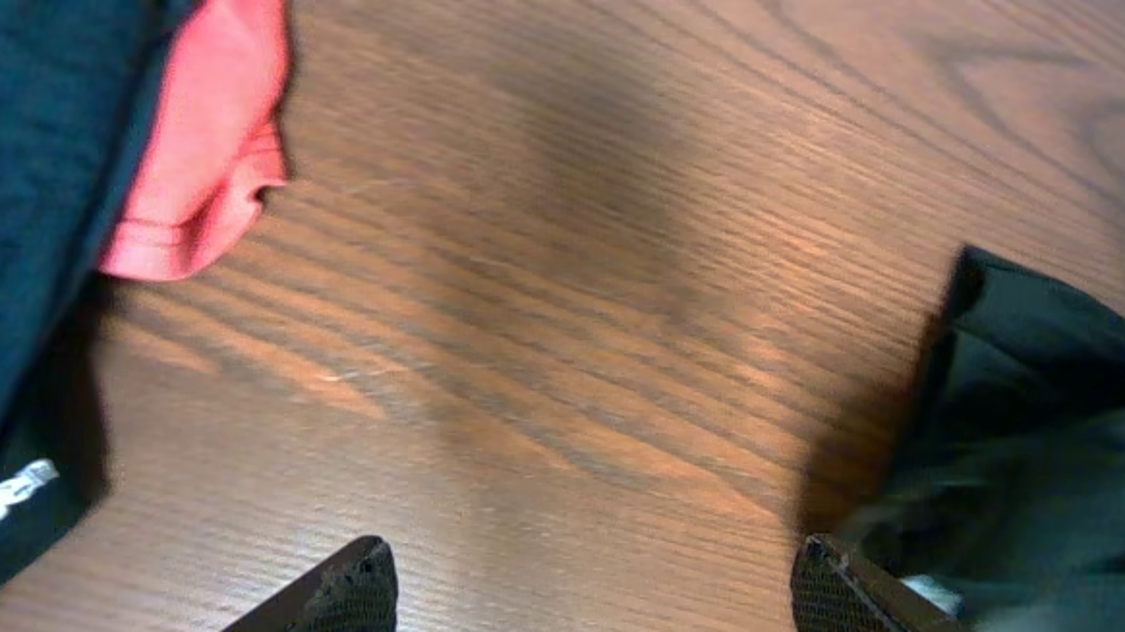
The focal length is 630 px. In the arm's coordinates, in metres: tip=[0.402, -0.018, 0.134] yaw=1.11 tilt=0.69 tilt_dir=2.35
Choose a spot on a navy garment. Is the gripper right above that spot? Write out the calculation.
Navy garment: pixel (72, 55)
Where the gripper would land: (494, 512)
Error right in the picture ~ -0.129 m
Error up in the picture ~ 0.128 m
Picture right, in the arm's axes = (cos(yaw), sin(yaw)) = (cos(1.11), sin(1.11)) = (0.445, 0.896)
Picture up, in the arm's axes = (-sin(yaw), cos(yaw)) = (-0.896, 0.445)
Move = error right * picture right + error up * picture up = -0.129 * (0.445, 0.896) + 0.128 * (-0.896, 0.445) = (-0.172, -0.059) m
Goal = tip + move = (0.402, -0.018) + (-0.172, -0.059) = (0.230, -0.077) m
Length of the move = sqrt((-0.172)**2 + (-0.059)**2) = 0.182 m
Lined up (within 0.02 m)? 0.182 >= 0.02, so no
